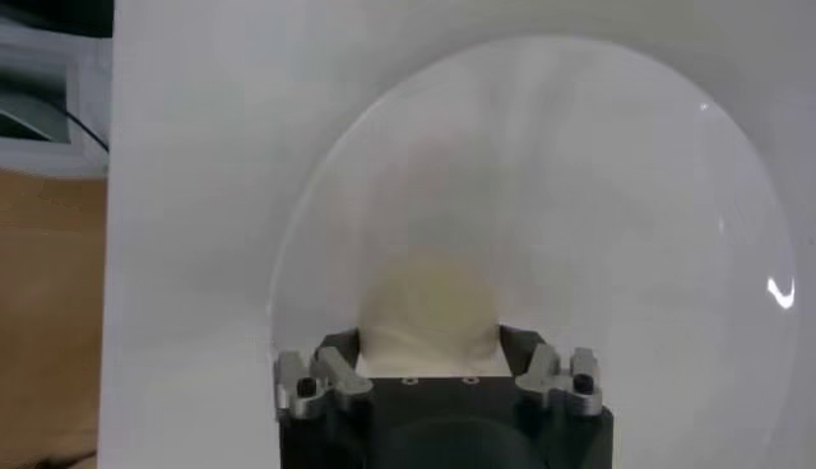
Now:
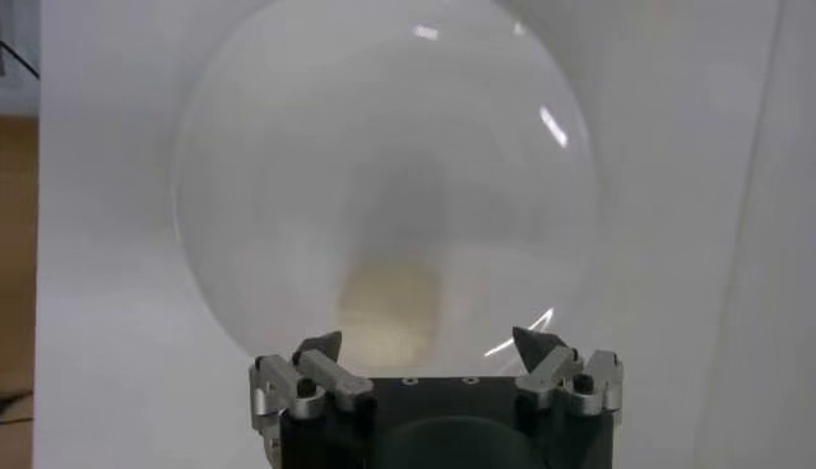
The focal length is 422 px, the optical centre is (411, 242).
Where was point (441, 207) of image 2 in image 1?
[596, 328]
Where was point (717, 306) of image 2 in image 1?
out of view
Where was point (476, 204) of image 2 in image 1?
[639, 322]
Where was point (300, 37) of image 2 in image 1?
[426, 130]
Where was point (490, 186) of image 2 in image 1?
[656, 298]
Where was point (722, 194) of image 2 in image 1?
out of view
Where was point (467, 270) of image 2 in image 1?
[628, 407]
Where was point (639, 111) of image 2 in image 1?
out of view
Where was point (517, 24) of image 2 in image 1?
[698, 94]
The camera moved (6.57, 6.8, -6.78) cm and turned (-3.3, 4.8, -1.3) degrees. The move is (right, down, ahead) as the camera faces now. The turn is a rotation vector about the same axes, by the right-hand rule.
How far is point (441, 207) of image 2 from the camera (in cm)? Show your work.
Same point in image 1: (596, 328)
Lens distortion: small
Without the rotation = (596, 328) rotated by (3.3, -4.8, 1.3) degrees = (552, 304)
Disparity in x = 552 - 441 = 111 px
Pixels from centre = 552 - 411 = 141 px
Depth = (focal length * move right - pixels from centre * move ahead) / disparity = (422 * 6.57 - 141 * (-6.78)) / 111 = (2772.54 - (-955.98)) / 111 = 3728.52 / 111 = 33.6 cm
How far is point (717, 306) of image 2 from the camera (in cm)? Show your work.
Same point in image 1: out of view, so can't triangulate
Depth ≈ 42.7 cm
